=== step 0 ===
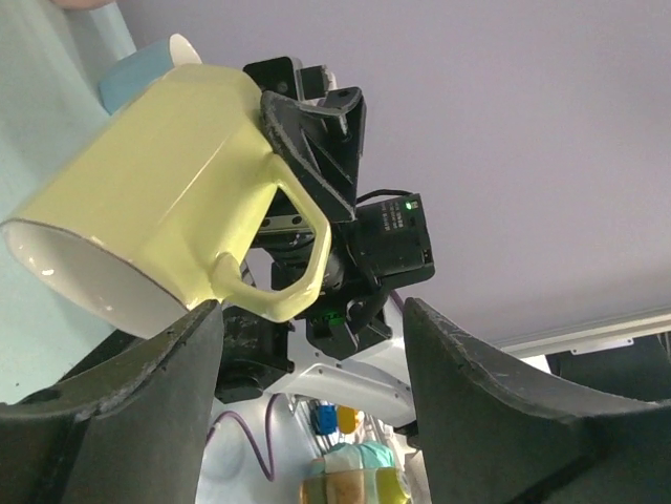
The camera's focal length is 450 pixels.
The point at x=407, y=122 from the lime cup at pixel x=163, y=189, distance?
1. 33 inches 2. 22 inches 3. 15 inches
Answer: 2.
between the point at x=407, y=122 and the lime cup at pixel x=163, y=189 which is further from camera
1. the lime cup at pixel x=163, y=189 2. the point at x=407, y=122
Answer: 2.
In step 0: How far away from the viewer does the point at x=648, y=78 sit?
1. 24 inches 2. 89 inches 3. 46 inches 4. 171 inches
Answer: 1.
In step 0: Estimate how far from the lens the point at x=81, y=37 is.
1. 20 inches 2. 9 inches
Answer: 1.
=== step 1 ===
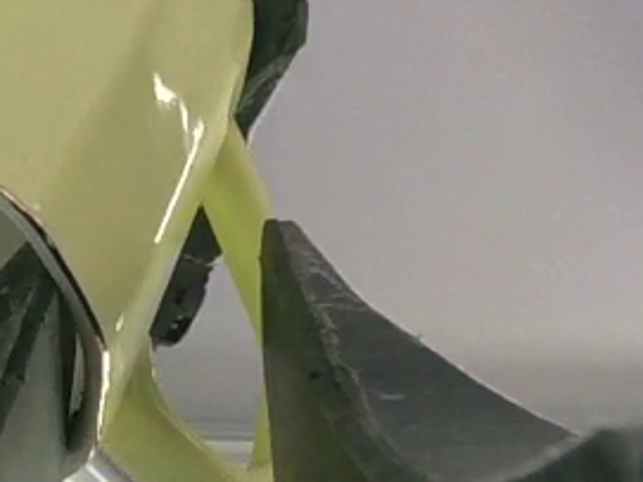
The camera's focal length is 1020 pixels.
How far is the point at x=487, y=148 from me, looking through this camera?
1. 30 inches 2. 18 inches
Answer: 1.
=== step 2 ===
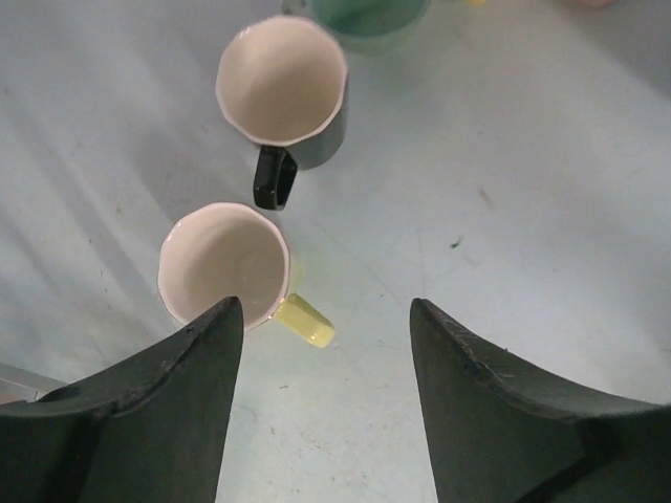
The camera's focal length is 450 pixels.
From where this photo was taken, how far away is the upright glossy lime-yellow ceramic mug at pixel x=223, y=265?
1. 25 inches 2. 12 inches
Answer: 2.
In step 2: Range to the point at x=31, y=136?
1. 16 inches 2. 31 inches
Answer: 1.
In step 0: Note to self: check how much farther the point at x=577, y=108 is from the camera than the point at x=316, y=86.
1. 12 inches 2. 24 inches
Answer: 1.
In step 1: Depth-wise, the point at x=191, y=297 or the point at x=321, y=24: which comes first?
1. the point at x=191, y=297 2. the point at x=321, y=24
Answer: 1.
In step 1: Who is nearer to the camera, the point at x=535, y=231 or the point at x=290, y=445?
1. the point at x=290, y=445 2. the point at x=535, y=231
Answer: 1.
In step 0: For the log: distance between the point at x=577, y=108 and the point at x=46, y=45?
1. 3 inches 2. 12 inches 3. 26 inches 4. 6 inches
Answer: 3.
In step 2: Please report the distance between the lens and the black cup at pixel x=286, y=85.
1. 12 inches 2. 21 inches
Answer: 1.
